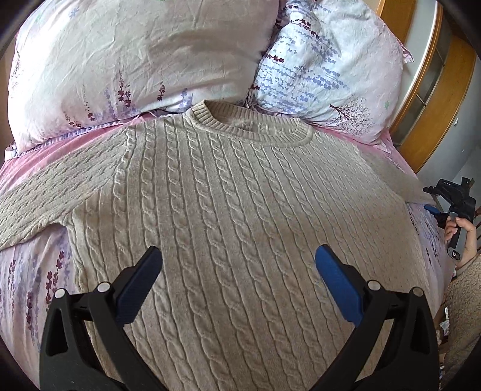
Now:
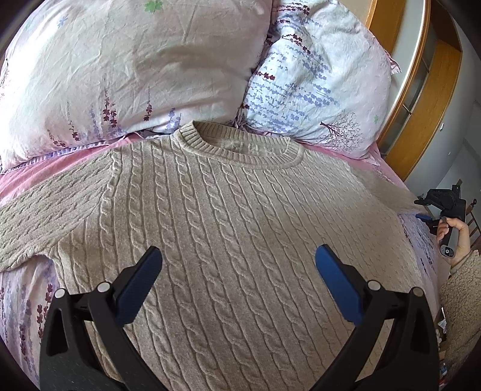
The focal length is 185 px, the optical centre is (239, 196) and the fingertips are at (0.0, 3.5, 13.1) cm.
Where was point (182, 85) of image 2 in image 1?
[193, 67]
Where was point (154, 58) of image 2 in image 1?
[166, 42]
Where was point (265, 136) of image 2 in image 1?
[275, 117]
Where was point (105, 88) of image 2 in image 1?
[119, 70]
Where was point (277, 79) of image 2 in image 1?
[287, 62]
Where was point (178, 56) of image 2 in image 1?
[189, 40]
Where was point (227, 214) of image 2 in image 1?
[234, 185]
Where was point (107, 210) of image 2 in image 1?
[121, 180]
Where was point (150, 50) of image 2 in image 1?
[162, 35]
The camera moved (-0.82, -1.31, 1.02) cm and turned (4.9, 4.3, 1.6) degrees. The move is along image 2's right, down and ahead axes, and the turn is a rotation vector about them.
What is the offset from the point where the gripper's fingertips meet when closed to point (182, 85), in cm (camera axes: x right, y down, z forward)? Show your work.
In image 1: (193, 67)
Lens distortion: too large to triangulate
Depth by eye: about 20.5 cm
Right of the camera: about -7.6 cm
Down from the camera: about -14.7 cm
Offset = (right, down, depth) - fingertips = (-7.6, -14.7, 20.5) - (0.0, 3.5, 13.1) = (-7.6, -18.2, 7.4) cm
Is that point where the fingertips would close? no
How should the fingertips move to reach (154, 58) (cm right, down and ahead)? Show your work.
In image 1: (166, 42)
Lens distortion: too large to triangulate
Depth by eye: about 15.8 cm
Right of the camera: about -10.2 cm
Down from the camera: about -16.6 cm
Offset = (right, down, depth) - fingertips = (-10.2, -16.6, 15.8) - (0.0, 3.5, 13.1) = (-10.2, -20.1, 2.7) cm
Is that point where the fingertips would close? no
